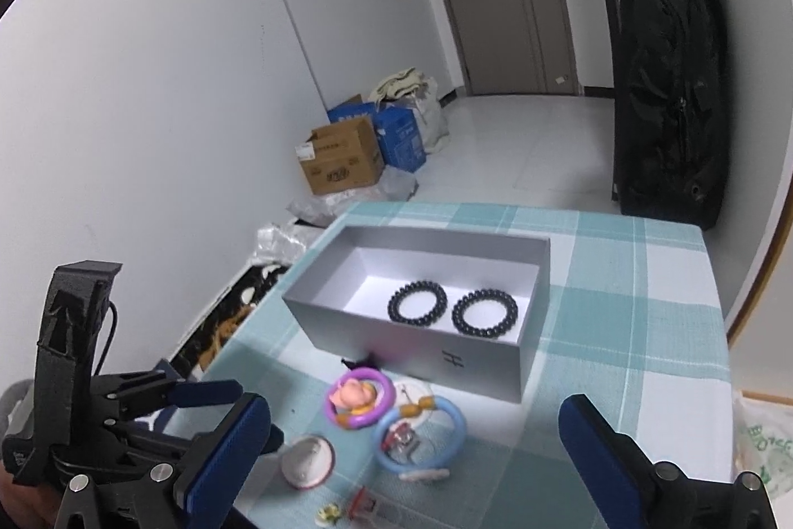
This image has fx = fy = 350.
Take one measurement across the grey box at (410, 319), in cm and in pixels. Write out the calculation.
Actual size: about 11.5 cm
Endpoints: (397, 372), (434, 229)
Apparent size = sqrt((434 - 397)^2 + (372 - 229)^2) = 148 px
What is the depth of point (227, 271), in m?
1.072
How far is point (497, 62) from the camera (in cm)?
204.0
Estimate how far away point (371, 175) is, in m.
1.184
